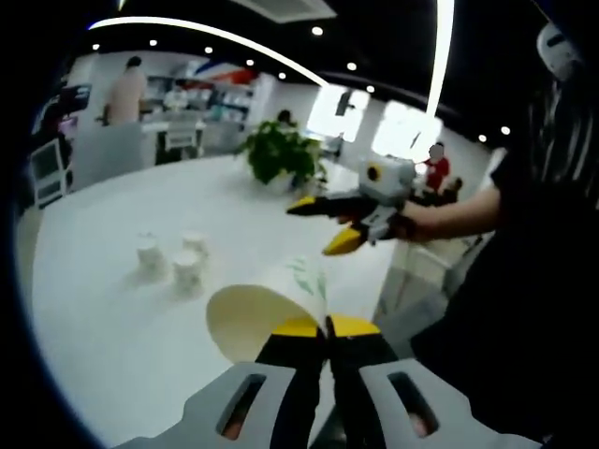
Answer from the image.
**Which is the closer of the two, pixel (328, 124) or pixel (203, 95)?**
Pixel (203, 95).

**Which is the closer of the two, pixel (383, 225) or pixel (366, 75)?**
Pixel (383, 225).

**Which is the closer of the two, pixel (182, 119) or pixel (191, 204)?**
Pixel (191, 204).

